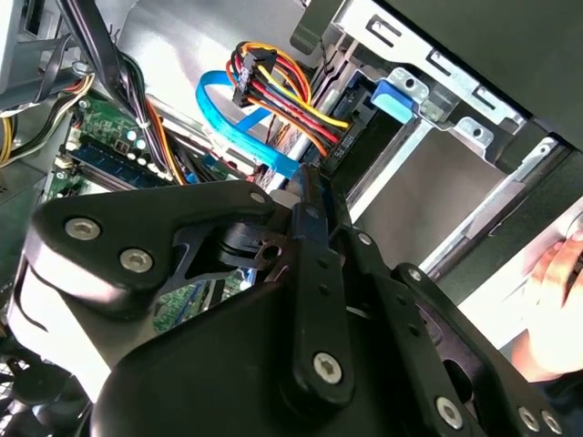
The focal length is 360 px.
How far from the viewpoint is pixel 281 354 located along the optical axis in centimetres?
7.1

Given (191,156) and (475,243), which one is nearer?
(475,243)

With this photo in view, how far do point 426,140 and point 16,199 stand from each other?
0.333 m

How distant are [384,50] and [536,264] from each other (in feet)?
1.139

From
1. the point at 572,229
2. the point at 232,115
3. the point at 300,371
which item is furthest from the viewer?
the point at 572,229

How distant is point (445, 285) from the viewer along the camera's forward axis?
16.6 cm

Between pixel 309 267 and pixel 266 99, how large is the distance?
84mm

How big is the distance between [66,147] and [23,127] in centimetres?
5.5

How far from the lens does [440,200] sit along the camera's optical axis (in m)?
0.218

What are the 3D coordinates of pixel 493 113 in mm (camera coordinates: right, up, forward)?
(75, 38, 133)

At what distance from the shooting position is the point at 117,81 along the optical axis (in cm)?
21.0

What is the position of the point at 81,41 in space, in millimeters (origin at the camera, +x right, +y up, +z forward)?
(-106, 88, 181)

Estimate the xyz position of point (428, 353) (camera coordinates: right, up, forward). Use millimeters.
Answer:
(31, -31, 81)

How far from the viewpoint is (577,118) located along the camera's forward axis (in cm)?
12.8

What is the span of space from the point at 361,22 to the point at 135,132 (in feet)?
0.741

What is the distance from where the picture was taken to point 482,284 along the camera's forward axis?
0.541 ft

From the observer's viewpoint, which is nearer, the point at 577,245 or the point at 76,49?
the point at 76,49

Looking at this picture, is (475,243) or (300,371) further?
(475,243)

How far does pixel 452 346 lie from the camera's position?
10.3 cm

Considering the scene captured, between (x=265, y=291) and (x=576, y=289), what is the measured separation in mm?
364

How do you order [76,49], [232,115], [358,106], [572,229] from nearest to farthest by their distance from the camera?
[358,106]
[76,49]
[232,115]
[572,229]

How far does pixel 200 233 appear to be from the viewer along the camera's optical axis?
0.097 meters

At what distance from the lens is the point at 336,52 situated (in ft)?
0.718
